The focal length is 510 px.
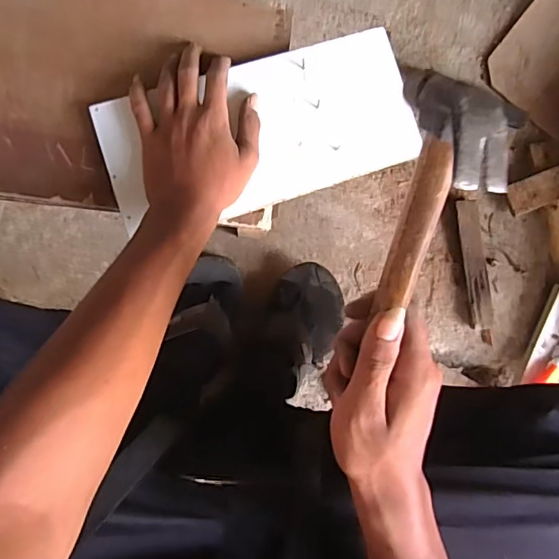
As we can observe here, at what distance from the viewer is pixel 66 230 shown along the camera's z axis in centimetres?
68.0

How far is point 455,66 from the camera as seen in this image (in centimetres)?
71.8

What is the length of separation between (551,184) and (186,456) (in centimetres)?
60.0

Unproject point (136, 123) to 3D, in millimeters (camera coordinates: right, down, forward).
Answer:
(-126, -141, 450)

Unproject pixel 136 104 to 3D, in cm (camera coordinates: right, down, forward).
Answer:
(-12.5, -15.5, 44.1)

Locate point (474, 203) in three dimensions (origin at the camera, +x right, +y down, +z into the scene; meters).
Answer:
(0.275, -0.110, 0.703)

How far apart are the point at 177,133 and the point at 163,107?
30mm

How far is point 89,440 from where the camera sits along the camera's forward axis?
29.7 centimetres

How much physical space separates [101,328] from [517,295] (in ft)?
2.011

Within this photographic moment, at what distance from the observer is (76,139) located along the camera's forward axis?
0.471 m

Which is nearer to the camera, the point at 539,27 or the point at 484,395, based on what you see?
the point at 484,395

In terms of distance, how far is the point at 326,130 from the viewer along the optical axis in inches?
18.41

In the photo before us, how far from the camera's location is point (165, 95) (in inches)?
17.26

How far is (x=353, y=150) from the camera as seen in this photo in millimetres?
466

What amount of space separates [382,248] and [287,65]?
1.071 feet

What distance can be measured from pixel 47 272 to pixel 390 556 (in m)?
0.545

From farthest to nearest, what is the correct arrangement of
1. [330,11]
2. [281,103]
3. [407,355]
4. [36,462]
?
[330,11]
[281,103]
[407,355]
[36,462]

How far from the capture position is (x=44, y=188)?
1.557 feet

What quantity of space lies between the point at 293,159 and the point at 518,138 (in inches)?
16.86

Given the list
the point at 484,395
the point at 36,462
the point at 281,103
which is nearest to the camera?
the point at 36,462

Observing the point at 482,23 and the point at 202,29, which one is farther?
the point at 482,23

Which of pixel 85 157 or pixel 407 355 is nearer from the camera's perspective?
pixel 407 355

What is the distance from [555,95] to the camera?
0.704 meters
